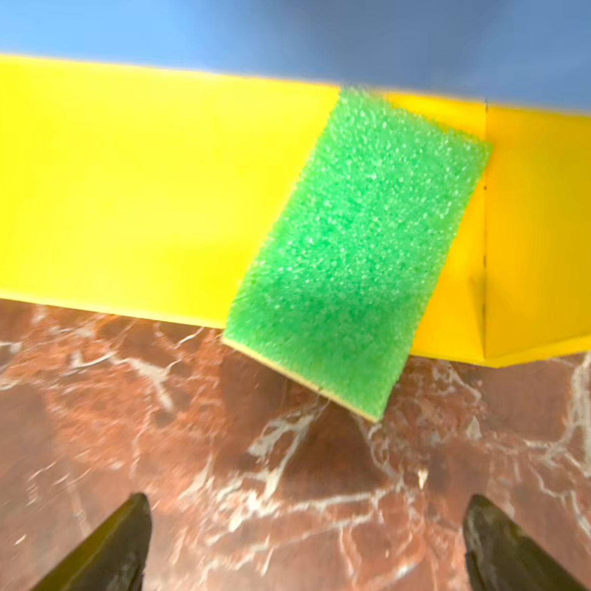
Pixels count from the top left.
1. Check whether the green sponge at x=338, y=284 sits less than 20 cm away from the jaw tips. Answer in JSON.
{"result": true}
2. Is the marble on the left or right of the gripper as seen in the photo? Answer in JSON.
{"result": "left"}
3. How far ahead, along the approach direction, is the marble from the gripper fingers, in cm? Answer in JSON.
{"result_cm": 5.6}
